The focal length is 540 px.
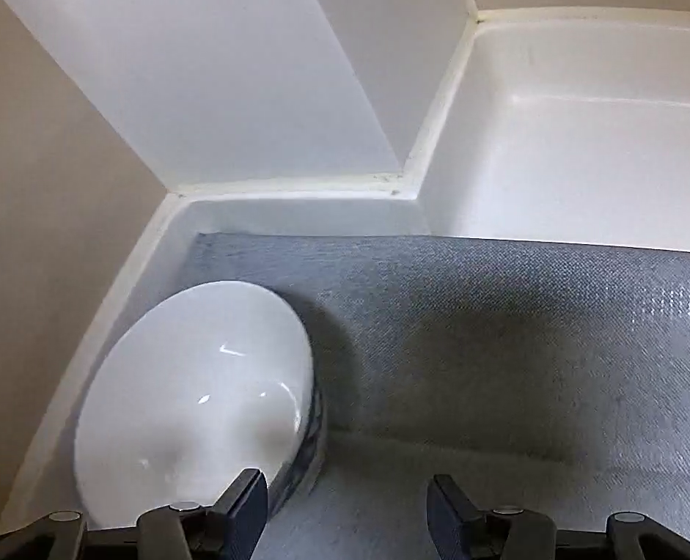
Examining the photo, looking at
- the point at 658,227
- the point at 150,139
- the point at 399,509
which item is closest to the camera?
the point at 399,509

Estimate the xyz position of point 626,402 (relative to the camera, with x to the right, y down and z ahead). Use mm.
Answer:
(111, 45, 191)

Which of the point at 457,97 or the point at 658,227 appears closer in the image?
the point at 658,227

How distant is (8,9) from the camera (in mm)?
214

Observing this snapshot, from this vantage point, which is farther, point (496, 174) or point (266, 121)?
point (496, 174)

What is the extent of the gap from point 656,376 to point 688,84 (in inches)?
7.81

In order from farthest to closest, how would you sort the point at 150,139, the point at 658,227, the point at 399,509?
the point at 150,139, the point at 658,227, the point at 399,509

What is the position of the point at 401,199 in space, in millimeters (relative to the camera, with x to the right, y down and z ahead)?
(27, -38, 258)

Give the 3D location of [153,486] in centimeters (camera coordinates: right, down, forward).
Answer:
(-7.1, 7.5, 18.3)

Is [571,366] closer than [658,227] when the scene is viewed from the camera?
Yes

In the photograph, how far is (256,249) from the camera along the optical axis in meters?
0.302

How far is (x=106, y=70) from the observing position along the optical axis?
0.807 ft

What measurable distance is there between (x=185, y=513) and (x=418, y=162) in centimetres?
21.3

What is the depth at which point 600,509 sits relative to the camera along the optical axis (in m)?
0.172

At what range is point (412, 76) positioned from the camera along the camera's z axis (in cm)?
26.5

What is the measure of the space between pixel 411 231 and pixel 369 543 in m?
0.150

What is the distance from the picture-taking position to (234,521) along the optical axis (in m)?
0.095

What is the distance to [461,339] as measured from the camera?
0.237 meters

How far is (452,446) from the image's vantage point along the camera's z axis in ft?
0.697

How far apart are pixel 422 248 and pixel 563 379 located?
9.4 cm

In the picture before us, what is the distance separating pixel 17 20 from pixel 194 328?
0.188 metres

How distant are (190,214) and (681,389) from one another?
0.274 m

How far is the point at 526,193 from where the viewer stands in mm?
289
